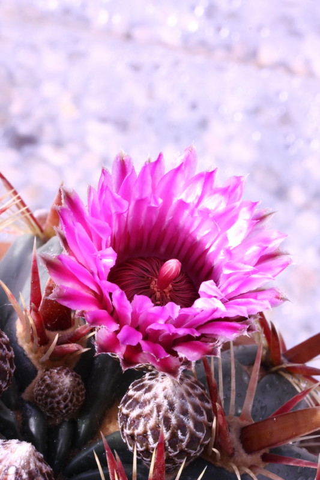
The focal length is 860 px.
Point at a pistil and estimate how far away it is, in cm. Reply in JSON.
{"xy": [168, 273], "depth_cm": 15.3}
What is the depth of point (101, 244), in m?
0.144
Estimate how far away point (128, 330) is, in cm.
13.6
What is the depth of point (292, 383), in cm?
18.5
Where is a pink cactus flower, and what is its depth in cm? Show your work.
Position in the image: (165, 262)
Endpoints: (46, 257), (280, 271)
Apparent size = sqrt((280 - 46)^2 + (271 - 257)^2) = 234 px
Real size ≈ 4.0 cm
Depth = focal length * real size / apparent size = 860 * 4.0 / 234 = 14.7 cm
